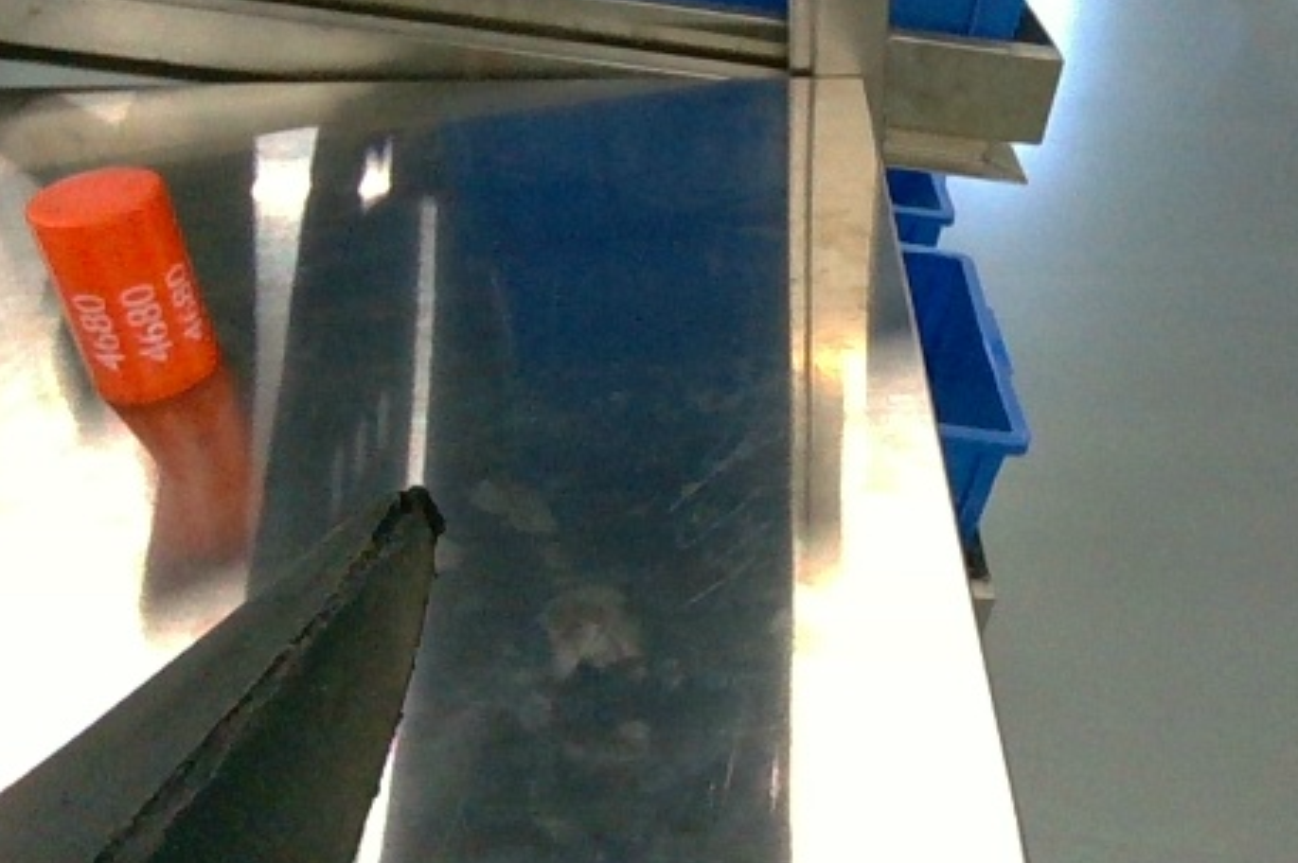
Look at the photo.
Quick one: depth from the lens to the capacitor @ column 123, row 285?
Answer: The capacitor @ column 123, row 285 sits about 425mm away.
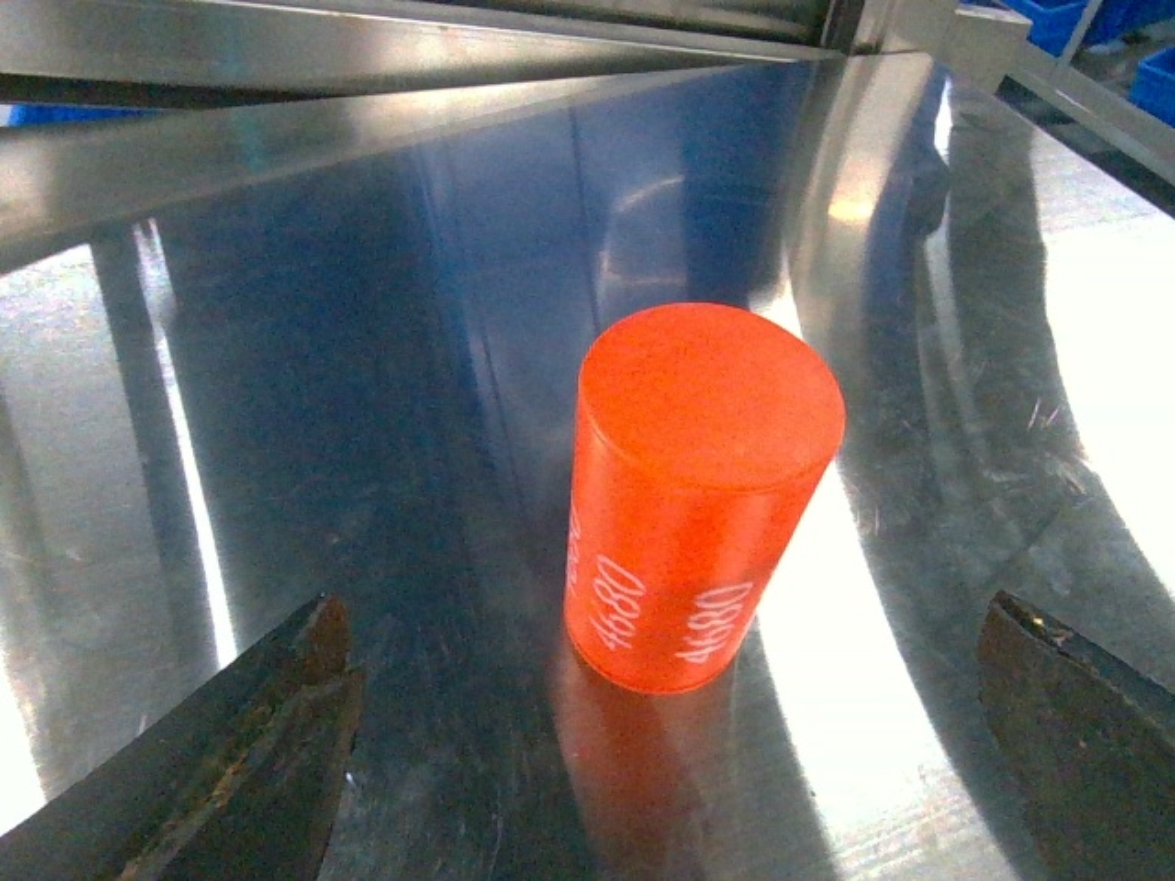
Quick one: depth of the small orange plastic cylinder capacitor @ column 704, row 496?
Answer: The small orange plastic cylinder capacitor @ column 704, row 496 sits about 123mm away.
